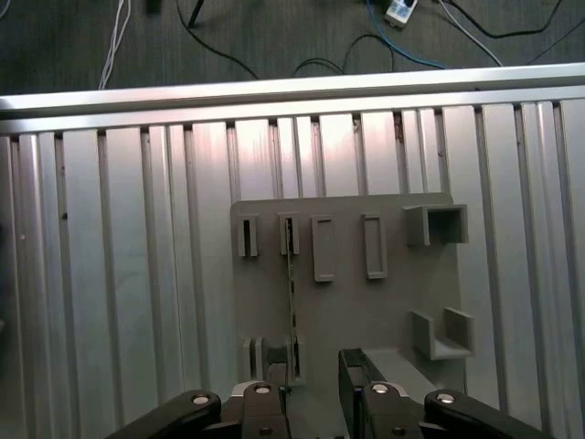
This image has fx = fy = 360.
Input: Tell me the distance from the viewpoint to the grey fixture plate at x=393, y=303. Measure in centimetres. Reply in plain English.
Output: Around 33.0 centimetres.
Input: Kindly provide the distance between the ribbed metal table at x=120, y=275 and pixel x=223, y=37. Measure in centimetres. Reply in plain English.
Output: My estimate is 107.6 centimetres.
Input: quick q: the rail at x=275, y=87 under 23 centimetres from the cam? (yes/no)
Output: no
